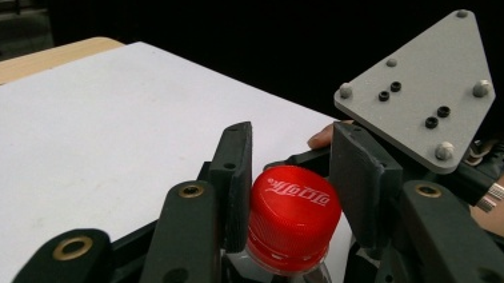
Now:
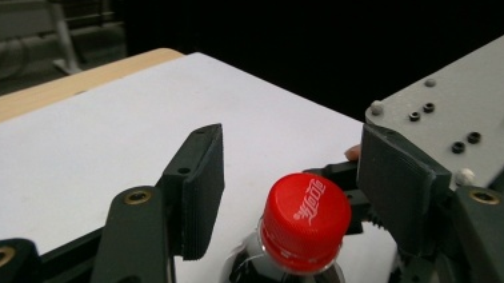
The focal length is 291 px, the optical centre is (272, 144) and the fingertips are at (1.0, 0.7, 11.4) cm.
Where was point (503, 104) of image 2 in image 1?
[461, 79]
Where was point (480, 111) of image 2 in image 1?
[443, 86]
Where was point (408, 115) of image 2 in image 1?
[377, 95]
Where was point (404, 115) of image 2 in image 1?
[373, 95]
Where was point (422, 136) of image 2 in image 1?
[394, 115]
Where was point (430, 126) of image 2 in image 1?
[400, 104]
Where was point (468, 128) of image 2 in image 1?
[436, 103]
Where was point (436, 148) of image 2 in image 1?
[411, 125]
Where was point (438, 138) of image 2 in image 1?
[410, 115]
